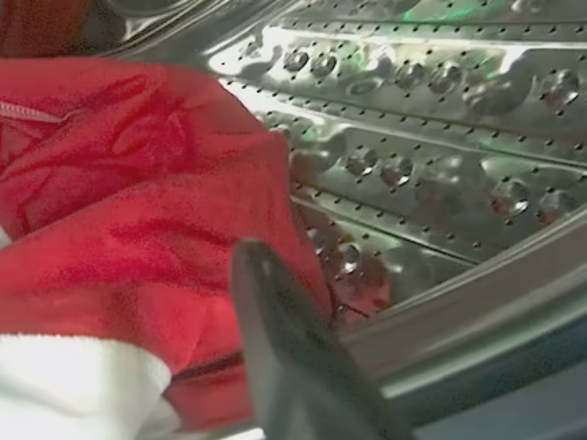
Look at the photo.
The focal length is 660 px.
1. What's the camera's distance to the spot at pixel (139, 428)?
13.7 cm
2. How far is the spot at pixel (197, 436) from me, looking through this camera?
13.9 cm
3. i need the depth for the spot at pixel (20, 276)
13.8 cm
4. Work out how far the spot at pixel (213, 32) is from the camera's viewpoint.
38.1 cm
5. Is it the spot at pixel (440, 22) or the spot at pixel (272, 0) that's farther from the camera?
the spot at pixel (272, 0)
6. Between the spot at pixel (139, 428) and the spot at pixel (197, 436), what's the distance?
1.2 cm
